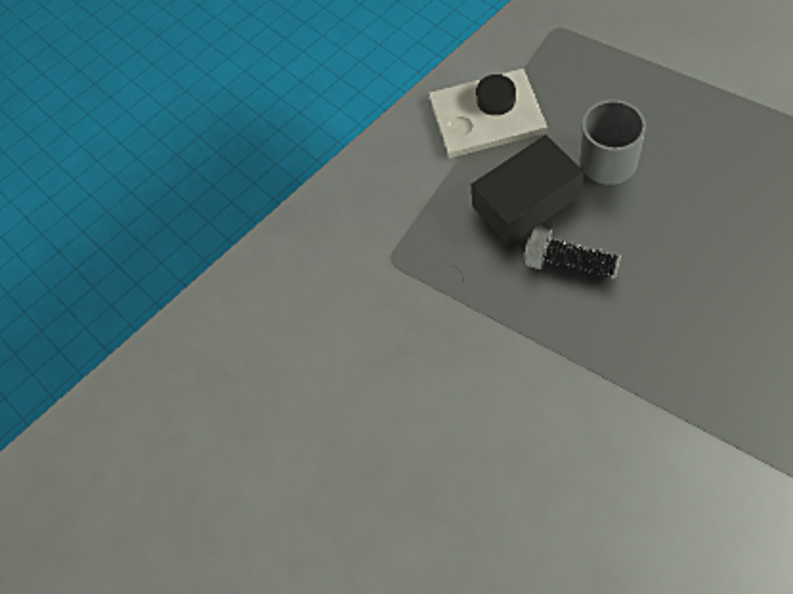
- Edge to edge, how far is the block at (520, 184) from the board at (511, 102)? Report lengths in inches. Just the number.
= 1.0
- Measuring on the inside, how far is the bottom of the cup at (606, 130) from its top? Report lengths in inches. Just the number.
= 1.8
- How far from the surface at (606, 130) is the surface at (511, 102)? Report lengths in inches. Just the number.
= 3.2
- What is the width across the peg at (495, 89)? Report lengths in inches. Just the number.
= 1.3
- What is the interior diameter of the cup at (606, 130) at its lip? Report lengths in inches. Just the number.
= 1.7
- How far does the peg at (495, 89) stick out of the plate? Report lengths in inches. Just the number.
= 0.6
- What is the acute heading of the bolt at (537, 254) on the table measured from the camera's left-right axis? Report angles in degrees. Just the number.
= 20
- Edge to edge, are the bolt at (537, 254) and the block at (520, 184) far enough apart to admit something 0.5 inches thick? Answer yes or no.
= no
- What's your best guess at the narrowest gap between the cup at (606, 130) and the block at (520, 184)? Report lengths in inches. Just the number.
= 0.6
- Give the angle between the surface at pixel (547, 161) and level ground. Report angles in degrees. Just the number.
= 0
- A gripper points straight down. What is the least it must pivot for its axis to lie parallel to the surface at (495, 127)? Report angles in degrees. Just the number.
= 90
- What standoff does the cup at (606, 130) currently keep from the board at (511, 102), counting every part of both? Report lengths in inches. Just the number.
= 1.3
